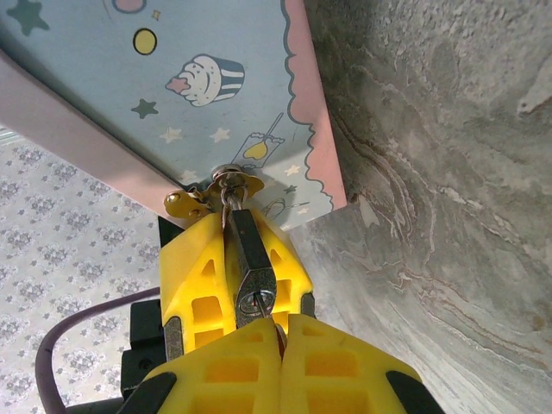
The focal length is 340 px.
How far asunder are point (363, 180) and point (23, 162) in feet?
2.782

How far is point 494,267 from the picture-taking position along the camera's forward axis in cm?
9.0

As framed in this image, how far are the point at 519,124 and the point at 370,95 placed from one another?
67 mm

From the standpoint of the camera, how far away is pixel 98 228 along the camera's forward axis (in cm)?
73.4

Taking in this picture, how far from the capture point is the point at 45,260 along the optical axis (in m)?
0.720

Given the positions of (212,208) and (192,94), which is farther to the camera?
(212,208)

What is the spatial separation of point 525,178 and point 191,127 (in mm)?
89

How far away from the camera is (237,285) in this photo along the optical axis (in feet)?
0.344

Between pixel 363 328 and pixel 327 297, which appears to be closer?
pixel 363 328

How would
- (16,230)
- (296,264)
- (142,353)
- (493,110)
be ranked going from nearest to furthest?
1. (493,110)
2. (296,264)
3. (142,353)
4. (16,230)

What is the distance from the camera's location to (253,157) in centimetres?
12.6

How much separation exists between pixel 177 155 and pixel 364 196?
3.81 inches

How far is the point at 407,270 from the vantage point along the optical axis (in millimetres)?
148

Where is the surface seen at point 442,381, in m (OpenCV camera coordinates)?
(0.074, 0.078, 0.148)

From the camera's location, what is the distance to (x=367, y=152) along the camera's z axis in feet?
0.486

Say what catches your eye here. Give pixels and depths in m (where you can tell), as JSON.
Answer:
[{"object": "desk", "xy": [431, 216], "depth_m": 0.113}, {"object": "padlock", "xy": [248, 260], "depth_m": 0.100}, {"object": "tin", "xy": [173, 103]}, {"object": "key", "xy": [281, 340], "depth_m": 0.076}]

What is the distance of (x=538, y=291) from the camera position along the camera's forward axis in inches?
3.04

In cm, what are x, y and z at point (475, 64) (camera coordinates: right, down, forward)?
(4.4, -3.2, 7.4)
